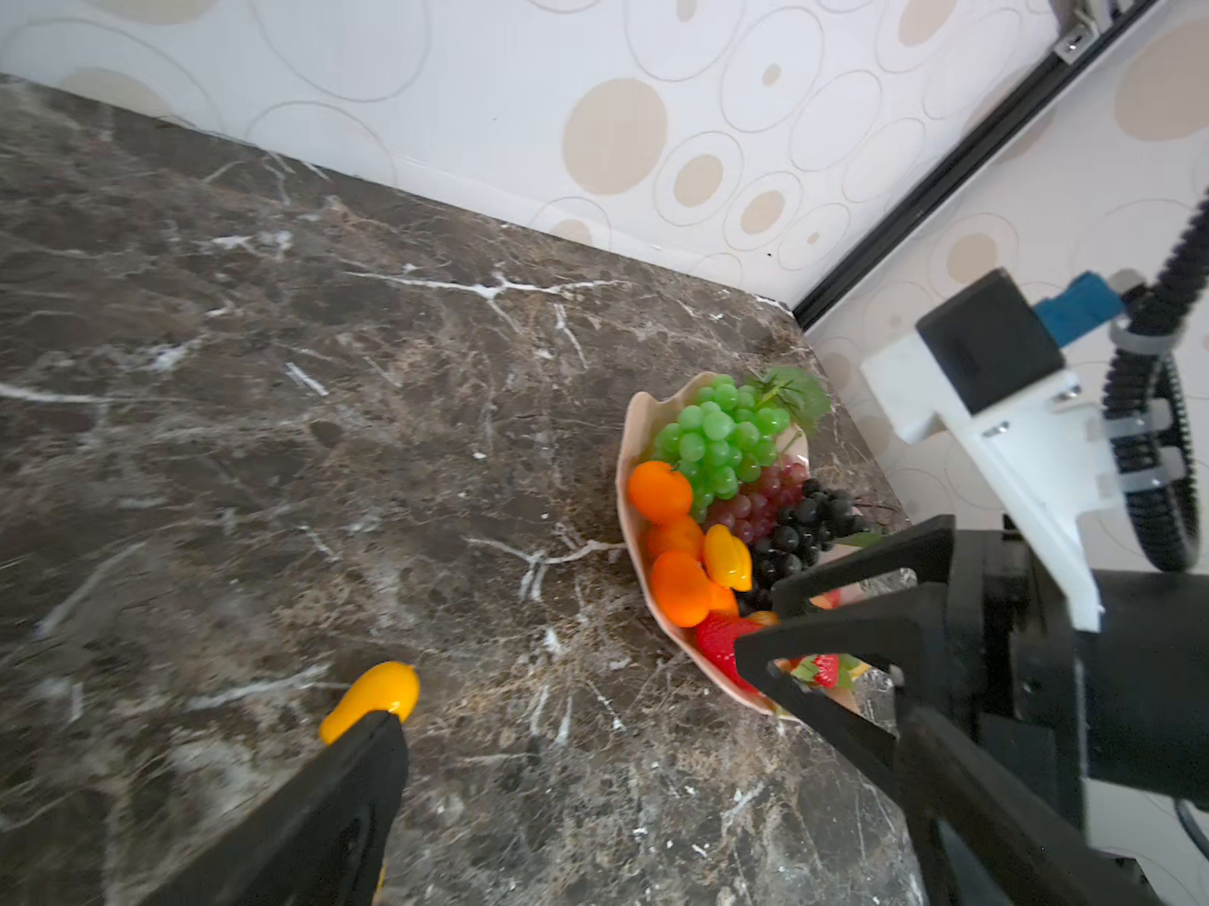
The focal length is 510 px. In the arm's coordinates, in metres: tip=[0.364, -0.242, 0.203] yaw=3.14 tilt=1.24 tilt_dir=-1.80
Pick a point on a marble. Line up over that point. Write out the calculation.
Marble: at (286, 385)
Spot straight below the gripper: (398, 843)
Offset right in the image ≈ -0.119 m
Offset up in the image ≈ 0.193 m
Image right, in the arm's axes = (cos(yaw), sin(yaw)) = (cos(3.14), sin(3.14)) = (-1.000, 0.002)
Image up, in the arm's axes = (-sin(yaw), cos(yaw)) = (-0.002, -1.000)
Move = offset right × image right + offset up × image up = -0.119 × (-1.000, 0.002) + 0.193 × (-0.002, -1.000) = (0.119, -0.193) m
Goal = tip + move = (0.364, -0.242) + (0.119, -0.193) = (0.483, -0.435) m
Length of the move = √(0.119² + (-0.193)²) = 0.227 m
Lined up before moving (within 0.02 m)? 0.227 ≥ 0.02, so no
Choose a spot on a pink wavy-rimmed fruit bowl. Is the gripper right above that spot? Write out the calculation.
Pink wavy-rimmed fruit bowl: at (648, 413)
Spot straight below the gripper: (398, 843)
Offset right in the image ≈ 0.088 m
Offset up in the image ≈ 0.234 m
Image right, in the arm's axes = (cos(yaw), sin(yaw)) = (cos(3.14), sin(3.14)) = (-1.000, 0.002)
Image up, in the arm's axes = (-sin(yaw), cos(yaw)) = (-0.002, -1.000)
Move = offset right × image right + offset up × image up = 0.088 × (-1.000, 0.002) + 0.234 × (-0.002, -1.000) = (-0.088, -0.234) m
Goal = tip + move = (0.364, -0.242) + (-0.088, -0.234) = (0.276, -0.476) m
Length of the move = √((-0.088)² + (-0.234)²) = 0.250 m
Lined up (within 0.02 m)? 0.250 ≥ 0.02, so no
